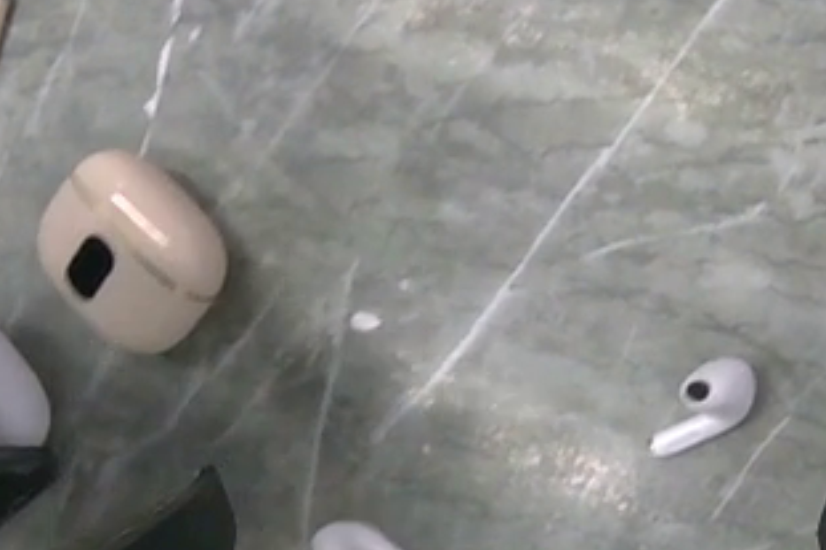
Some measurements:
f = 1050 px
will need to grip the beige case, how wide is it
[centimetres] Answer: 5.2 cm.
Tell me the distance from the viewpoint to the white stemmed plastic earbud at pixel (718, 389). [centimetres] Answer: 23.8 cm.
